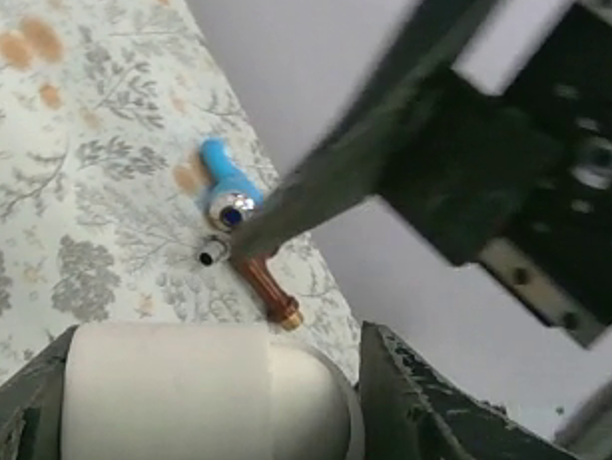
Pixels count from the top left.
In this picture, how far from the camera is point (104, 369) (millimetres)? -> 112
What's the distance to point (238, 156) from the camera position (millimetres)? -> 754
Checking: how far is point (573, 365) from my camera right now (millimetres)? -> 817
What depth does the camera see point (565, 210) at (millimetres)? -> 242
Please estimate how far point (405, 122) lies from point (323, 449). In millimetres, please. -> 134
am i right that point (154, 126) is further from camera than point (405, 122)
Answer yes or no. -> Yes
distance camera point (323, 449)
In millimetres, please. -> 116
